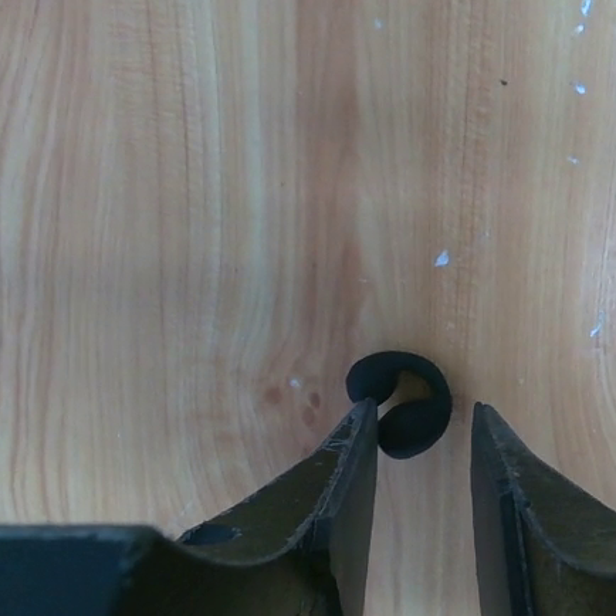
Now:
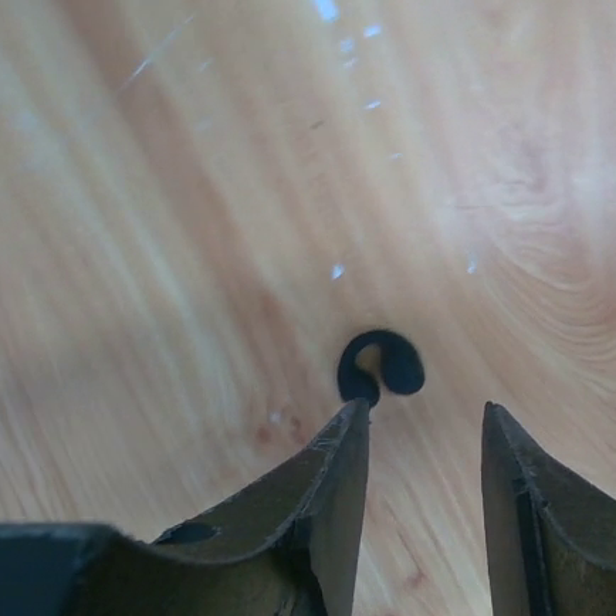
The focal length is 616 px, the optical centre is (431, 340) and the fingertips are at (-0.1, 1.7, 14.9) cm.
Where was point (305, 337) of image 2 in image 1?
[372, 312]
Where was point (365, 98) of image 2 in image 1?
[574, 78]
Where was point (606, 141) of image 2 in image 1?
out of view
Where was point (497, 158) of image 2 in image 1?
out of view
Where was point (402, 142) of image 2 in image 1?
[591, 149]
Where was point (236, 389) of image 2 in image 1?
[268, 335]
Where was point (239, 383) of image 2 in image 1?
[275, 327]
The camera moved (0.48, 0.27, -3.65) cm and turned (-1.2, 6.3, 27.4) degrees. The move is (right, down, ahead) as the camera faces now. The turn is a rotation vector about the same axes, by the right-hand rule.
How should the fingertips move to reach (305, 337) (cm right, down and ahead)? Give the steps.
Match in image 1: (372, 312)
Lens distortion: small
Corrected for the turn = (372, 312) rotated by (1.2, -6.3, -27.4) degrees = (296, 346)
Shift in x = 296 − 305 = -9 px, too small to triangulate
Depth ≈ 18.7 cm
Right of the camera = (x − centre x) × depth / focal length = (305 − 431) × 18.7 / 616 = -3.8 cm
Down from the camera = (y − centre y) × depth / focal length = (337 − 340) × 18.7 / 616 = -0.1 cm
From the fingertips = (right, down, depth) − fingertips = (-3.8, -0.1, 18.7) − (-0.1, 1.7, 14.9) = (-3.7, -1.8, 3.8) cm
Between the fingers? no
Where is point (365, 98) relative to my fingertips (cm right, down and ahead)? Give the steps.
Match in image 1: (574, 78)
Lens distortion: small
Corrected for the turn = (574, 78) rotated by (1.2, -6.3, -27.4) degrees = (369, 44)
Shift in y = 44 − 98 = -54 px
Pixels from centre = 44 − 340 = -296 px
Depth = (focal length × move down − pixels from centre × move ahead) / shift = (616 × 0.27 − (-296) × (-3.65)) / (-54) = (166.32 − 1080.4) / (-54) = -914.08 / (-54) = 16.9 cm
Right of the camera = (x − centre x) × depth / focal length = (365 − 431) × 16.9 / 616 = -1.8 cm
Down from the camera = (y − centre y) × depth / focal length = (98 − 340) × 16.9 / 616 = -6.6 cm
From the fingertips = (right, down, depth) − fingertips = (-1.8, -6.6, 16.9) − (-0.1, 1.7, 14.9) = (-1.7, -8.3, 2.0) cm
Between the fingers? no
